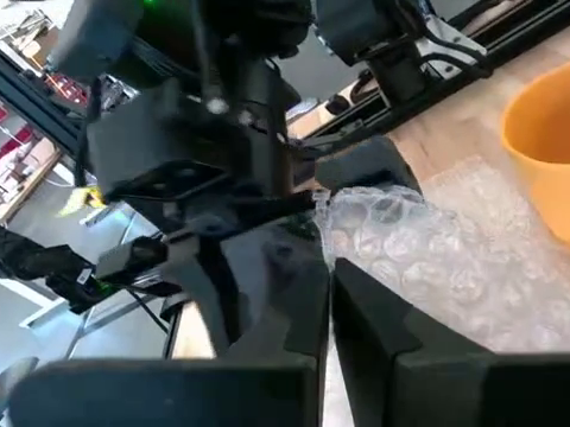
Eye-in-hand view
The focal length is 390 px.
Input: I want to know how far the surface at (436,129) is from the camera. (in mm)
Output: About 433 mm from the camera.
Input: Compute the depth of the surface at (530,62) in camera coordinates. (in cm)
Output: It's 41.4 cm away.
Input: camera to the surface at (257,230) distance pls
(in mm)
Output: Maybe 179 mm.
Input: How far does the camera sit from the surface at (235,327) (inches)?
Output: It's 6.9 in away.
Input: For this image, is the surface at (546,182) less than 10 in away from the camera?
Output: Yes.
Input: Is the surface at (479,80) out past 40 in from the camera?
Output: No.
